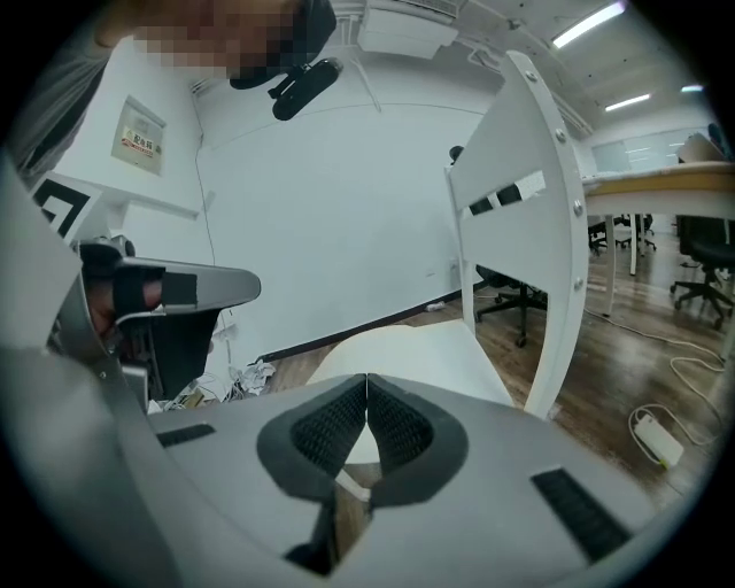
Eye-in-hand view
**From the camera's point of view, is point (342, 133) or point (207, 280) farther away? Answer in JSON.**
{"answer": "point (342, 133)"}

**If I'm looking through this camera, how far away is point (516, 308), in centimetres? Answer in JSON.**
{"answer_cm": 105.3}

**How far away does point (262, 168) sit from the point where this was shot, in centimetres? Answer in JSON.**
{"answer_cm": 108.2}

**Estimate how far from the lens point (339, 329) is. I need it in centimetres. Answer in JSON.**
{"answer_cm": 141.0}

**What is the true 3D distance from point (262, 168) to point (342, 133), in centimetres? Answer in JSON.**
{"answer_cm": 71.2}

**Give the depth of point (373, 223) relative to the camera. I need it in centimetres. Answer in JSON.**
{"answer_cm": 130.8}

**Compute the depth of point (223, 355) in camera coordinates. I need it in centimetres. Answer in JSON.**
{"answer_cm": 97.7}

